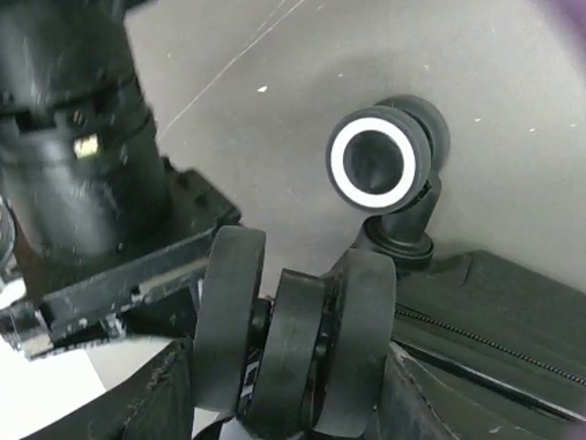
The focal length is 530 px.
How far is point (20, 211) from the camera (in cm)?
17.9
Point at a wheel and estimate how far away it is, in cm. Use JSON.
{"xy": [227, 313], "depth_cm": 13.4}
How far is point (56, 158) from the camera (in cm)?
16.3
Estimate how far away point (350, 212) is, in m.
0.343
